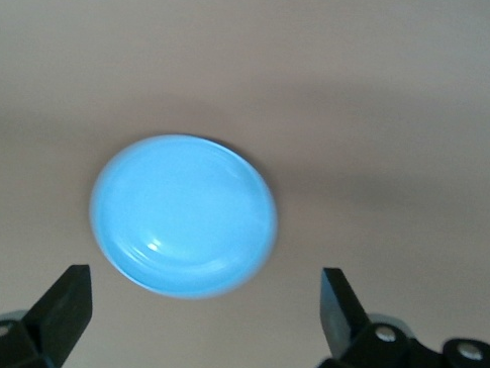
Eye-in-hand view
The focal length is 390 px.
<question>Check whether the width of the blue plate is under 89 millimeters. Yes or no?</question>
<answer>no</answer>
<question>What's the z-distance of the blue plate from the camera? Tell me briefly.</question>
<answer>Approximately 450 millimeters.</answer>
